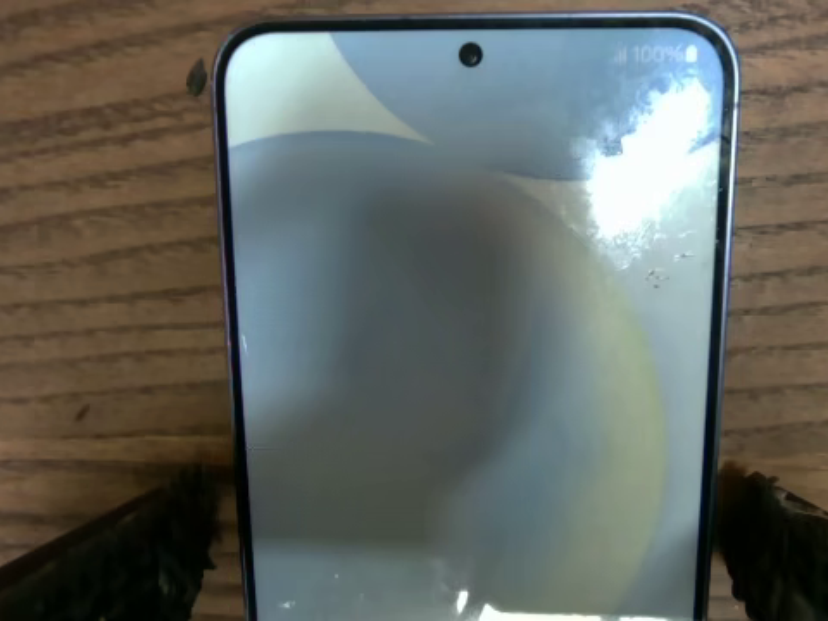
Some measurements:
With depth held fixed, what translation aligns the gripper with the phone located at (478, 157)?
(A) 0.1 centimetres right; 5.6 centimetres up
(B) 0.1 centimetres right; 5.6 centimetres down
A
Report the distance the phone located at (478, 157) lies ahead of the fingertips along the gripper's heading.
1.5 centimetres
